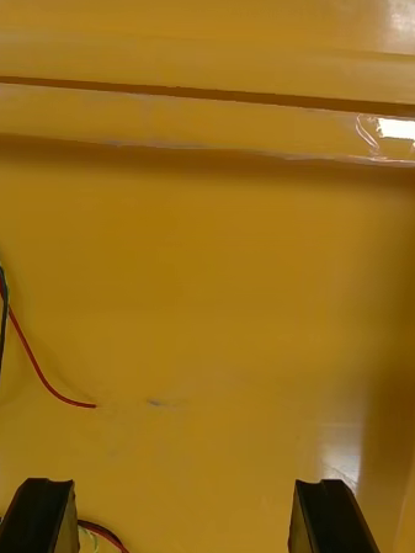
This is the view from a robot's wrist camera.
1. Which object lies further away from the lens, the point at x=117, y=108 or the point at x=139, y=482?
point at x=139, y=482
2. Which has the larger depth value, the point at x=256, y=451 or the point at x=232, y=201?
point at x=256, y=451
3. From the point at x=75, y=427, how far is the point at x=256, y=451? Use meters. Digits only.
0.10
4. Given 0.14 m, is the point at x=360, y=469 nearer the camera than that? True or false?
False.
5. Depth reading at the point at x=75, y=427? Use meters. Digits only.
0.25
6. please estimate depth for the point at x=351, y=485
Use meters. Digits only.
0.28
7. What is the true 3D distance from the point at x=351, y=485 to the point at x=117, y=108? Use meters. Digits only.
0.24
